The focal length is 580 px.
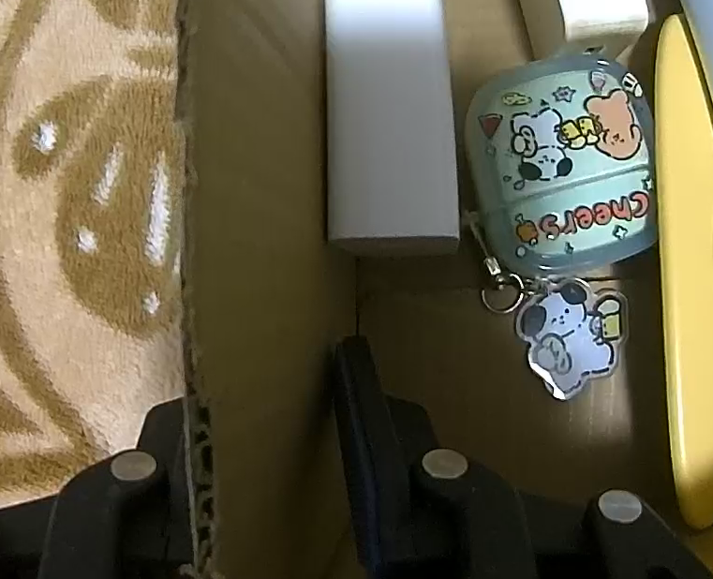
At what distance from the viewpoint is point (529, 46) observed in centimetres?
16.0

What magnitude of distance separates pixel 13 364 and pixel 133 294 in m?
0.07

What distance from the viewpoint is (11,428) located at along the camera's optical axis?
20.0 centimetres

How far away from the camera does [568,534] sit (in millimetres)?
75

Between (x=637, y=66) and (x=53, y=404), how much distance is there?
0.773 ft

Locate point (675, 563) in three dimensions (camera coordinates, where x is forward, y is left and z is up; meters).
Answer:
(0.062, -0.043, -0.037)

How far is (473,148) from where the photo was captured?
0.474 feet

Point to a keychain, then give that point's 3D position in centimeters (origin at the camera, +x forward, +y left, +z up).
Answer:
[571,339], at (15.6, -6.1, -1.5)

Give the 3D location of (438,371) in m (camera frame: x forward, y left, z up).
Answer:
(0.163, -0.024, -0.023)

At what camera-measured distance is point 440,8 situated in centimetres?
12.0

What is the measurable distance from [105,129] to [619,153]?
175 mm

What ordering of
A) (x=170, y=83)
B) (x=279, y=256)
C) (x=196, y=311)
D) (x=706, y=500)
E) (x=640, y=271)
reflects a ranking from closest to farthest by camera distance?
1. (x=196, y=311)
2. (x=279, y=256)
3. (x=706, y=500)
4. (x=640, y=271)
5. (x=170, y=83)

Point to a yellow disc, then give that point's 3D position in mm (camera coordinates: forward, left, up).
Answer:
(708, 271), at (123, -87, 1)

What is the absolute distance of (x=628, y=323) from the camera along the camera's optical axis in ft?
0.51

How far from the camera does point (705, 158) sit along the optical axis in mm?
125

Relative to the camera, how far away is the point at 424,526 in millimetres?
76

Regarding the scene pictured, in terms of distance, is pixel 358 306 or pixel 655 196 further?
pixel 358 306

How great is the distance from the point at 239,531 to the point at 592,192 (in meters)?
0.11

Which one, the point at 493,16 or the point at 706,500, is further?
the point at 493,16

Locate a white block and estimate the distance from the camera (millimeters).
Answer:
[389, 111], 119 millimeters

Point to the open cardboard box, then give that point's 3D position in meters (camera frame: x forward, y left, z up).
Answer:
[245,119], at (0.078, 0.016, 0.024)
